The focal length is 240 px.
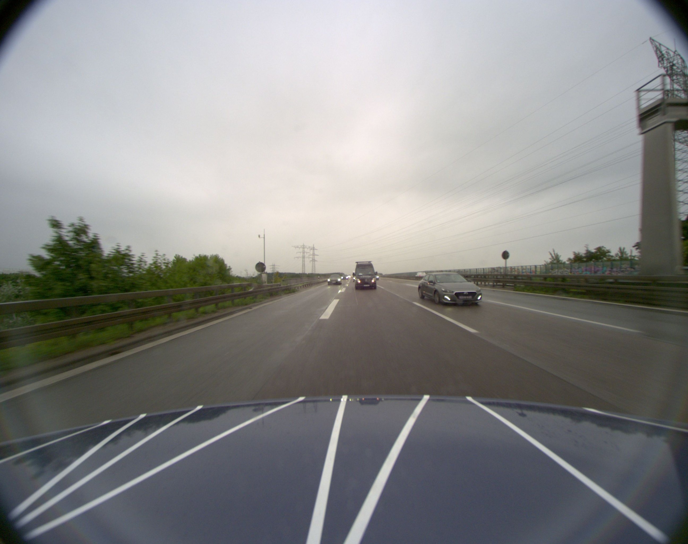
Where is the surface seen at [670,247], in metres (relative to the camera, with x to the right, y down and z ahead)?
(12.65, -1.07, 9.41)

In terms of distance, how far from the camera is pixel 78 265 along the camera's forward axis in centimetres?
956

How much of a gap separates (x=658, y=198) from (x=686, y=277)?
10.7 feet

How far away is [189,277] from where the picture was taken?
46.4 feet

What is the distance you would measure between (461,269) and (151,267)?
241ft

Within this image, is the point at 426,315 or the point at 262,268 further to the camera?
the point at 262,268

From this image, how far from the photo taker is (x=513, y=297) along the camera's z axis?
43.6 ft

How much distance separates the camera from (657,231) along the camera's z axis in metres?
9.77

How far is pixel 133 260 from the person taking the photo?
10.6 meters

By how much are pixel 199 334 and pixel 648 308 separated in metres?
15.8

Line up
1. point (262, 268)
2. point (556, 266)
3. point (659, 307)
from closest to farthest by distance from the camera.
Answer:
point (659, 307) < point (262, 268) < point (556, 266)

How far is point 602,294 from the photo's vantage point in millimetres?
10599

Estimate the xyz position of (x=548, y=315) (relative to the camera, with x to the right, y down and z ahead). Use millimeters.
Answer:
(7124, 1416, 8477)

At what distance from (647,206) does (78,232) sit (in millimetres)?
23567

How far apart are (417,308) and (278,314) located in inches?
231

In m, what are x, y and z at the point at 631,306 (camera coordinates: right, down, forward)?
(11.34, 1.25, 9.59)

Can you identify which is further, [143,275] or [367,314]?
[143,275]

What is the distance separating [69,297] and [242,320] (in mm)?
6568

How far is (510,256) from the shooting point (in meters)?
20.2

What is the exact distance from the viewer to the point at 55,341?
14.9 feet

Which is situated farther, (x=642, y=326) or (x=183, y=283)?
(x=183, y=283)

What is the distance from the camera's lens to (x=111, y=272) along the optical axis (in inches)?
382

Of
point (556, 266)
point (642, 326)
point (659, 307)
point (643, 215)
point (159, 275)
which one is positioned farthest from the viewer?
point (556, 266)
